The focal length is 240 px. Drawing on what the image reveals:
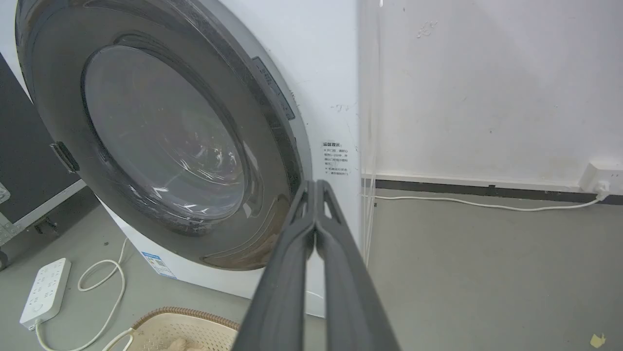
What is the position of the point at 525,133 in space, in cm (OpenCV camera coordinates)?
(64.0, -11.7, 69.3)

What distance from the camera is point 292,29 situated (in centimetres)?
22.3

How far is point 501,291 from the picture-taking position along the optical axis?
0.576m

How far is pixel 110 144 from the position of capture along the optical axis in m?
0.425

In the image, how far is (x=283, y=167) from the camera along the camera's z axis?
26.4 centimetres

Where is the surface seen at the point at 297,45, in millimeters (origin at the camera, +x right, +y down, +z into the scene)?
(-13, -123, 230)

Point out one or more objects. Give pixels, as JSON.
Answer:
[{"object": "washing machine door", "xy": [160, 142]}]

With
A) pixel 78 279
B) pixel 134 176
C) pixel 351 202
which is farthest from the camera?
pixel 78 279

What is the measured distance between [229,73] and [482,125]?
77.6 centimetres

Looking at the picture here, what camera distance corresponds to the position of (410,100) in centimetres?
73.7

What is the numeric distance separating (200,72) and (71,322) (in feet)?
2.892

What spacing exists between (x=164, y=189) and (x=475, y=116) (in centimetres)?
84.2

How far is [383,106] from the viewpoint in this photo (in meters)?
0.768

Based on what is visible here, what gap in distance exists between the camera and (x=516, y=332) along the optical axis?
1.641 ft

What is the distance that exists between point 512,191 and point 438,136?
1.089 feet

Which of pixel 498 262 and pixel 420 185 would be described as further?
pixel 420 185

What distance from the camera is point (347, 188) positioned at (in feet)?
1.015

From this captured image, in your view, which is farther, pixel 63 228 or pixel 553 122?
pixel 63 228
